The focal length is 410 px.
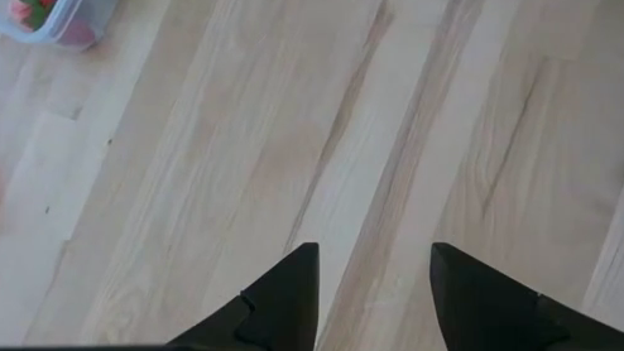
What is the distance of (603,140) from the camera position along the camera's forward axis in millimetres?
237

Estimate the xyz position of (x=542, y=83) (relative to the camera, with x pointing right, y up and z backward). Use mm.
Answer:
(149, 59, -256)

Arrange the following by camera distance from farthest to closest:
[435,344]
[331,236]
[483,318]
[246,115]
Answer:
[246,115]
[331,236]
[435,344]
[483,318]

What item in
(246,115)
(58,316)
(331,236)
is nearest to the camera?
(331,236)

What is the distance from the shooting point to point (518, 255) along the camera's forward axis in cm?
24.1

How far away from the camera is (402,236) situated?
0.267 meters

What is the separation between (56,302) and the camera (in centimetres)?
35.2

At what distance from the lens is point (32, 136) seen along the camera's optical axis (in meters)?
0.399

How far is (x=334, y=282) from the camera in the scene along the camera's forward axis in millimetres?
276

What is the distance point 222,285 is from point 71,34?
0.252 m

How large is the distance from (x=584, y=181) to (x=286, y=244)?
0.198 meters

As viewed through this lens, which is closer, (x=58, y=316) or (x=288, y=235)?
(x=288, y=235)

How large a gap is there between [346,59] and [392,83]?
0.040 meters

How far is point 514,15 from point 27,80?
43.7 centimetres

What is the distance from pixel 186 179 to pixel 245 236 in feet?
0.233

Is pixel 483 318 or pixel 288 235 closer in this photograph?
pixel 483 318

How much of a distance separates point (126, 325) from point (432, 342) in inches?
9.20

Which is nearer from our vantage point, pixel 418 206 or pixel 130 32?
pixel 418 206

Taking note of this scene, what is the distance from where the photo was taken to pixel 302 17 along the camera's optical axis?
0.326 metres

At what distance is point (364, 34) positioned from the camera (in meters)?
0.305

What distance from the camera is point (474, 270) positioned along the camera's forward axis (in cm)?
8.4

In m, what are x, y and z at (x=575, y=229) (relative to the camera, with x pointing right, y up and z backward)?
(0.159, -0.032, -0.233)

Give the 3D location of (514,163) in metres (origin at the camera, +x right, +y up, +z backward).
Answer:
(0.129, 0.008, -0.252)
